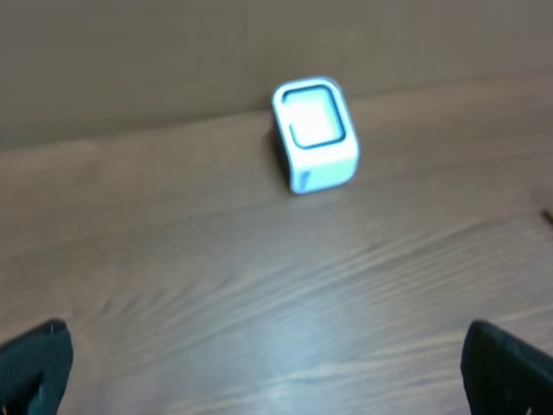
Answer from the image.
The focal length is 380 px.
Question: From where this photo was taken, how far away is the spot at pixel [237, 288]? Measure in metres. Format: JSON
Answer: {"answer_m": 0.431}

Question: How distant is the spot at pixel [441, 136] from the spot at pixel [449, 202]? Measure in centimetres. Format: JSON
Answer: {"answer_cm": 12.0}

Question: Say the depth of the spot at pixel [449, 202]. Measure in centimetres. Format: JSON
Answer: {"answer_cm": 51.4}

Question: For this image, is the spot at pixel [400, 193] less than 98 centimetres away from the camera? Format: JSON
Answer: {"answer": true}

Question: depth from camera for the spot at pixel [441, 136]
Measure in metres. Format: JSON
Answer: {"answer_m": 0.577}

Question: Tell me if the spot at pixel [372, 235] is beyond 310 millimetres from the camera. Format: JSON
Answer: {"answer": true}

